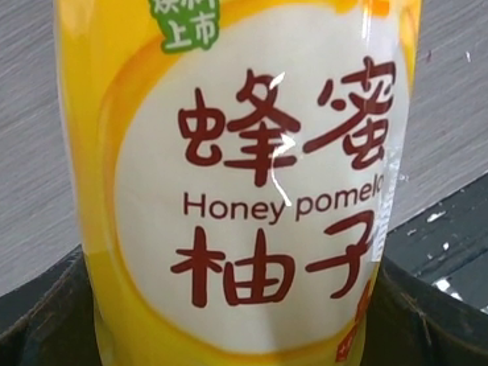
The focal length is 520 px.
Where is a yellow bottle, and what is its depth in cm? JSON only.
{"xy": [239, 3], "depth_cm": 6.9}
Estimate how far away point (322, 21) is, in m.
0.071
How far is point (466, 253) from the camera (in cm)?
45.0
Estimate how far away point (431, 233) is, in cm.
44.4
